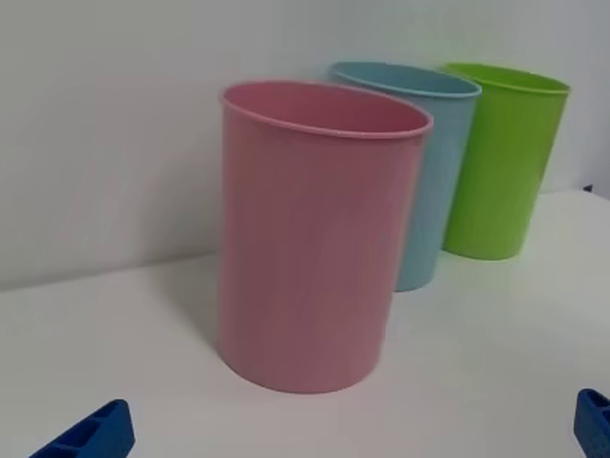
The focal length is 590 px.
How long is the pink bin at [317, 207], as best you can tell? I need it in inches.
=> 10.5 inches.
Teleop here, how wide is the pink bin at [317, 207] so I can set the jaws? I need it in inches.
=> 5.5 inches.
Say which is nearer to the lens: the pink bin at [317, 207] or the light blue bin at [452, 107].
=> The pink bin.
